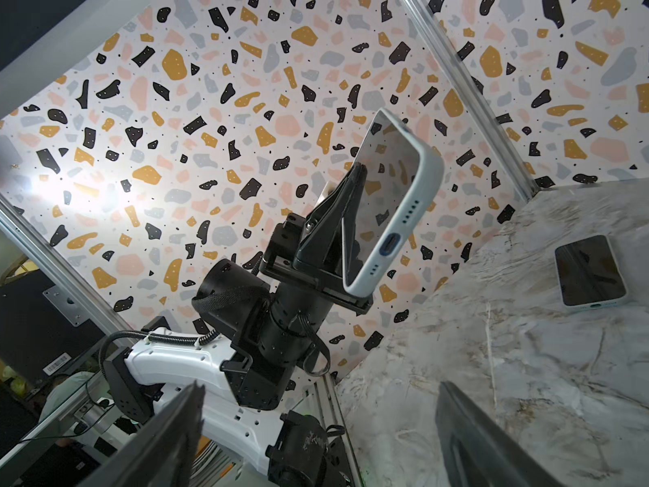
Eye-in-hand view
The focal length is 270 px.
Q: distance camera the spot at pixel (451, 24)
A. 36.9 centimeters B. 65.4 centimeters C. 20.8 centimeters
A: B. 65.4 centimeters
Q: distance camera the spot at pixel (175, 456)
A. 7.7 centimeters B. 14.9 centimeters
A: A. 7.7 centimeters
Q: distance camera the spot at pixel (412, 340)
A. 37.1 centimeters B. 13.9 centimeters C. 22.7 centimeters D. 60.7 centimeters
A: D. 60.7 centimeters
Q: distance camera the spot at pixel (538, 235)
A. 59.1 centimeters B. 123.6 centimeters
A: A. 59.1 centimeters
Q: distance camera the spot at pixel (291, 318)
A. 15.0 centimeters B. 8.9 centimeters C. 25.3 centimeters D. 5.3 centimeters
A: C. 25.3 centimeters
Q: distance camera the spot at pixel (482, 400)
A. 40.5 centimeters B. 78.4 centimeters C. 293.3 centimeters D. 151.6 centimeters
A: A. 40.5 centimeters
